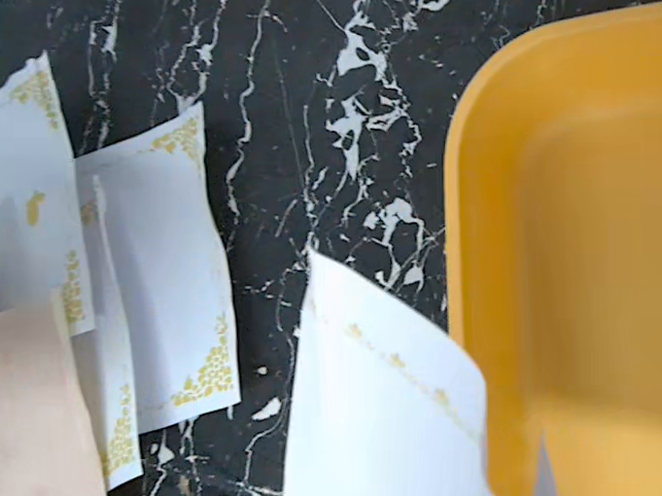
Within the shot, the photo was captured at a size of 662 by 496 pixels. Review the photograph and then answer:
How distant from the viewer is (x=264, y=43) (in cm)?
38.7

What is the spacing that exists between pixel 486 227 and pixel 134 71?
24.3cm

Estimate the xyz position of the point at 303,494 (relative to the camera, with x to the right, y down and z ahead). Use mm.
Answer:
(-3, 44, 143)

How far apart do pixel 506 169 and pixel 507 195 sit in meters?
0.011

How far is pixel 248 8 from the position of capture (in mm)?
395

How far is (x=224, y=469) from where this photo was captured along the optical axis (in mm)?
362

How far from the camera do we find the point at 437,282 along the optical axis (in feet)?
1.061

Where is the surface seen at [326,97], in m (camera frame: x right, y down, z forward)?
(0.001, -0.073, 0.365)

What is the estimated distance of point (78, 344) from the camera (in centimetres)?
39.7

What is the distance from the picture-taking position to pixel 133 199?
399mm

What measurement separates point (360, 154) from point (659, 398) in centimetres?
17.8

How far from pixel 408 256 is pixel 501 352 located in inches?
2.94

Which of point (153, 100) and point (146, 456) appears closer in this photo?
point (146, 456)

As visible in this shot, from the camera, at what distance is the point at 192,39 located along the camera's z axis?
0.410 meters

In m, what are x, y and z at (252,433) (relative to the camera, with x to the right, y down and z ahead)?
(-0.032, 0.081, 0.358)

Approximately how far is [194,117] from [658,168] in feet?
0.786

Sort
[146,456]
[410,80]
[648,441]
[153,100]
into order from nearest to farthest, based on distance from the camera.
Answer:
[648,441], [410,80], [146,456], [153,100]

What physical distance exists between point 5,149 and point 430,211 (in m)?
0.247

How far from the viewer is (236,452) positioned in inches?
14.20

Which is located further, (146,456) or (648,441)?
(146,456)

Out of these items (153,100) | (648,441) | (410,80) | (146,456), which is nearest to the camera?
(648,441)

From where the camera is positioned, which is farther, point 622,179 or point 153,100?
point 153,100

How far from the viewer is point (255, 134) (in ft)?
1.253
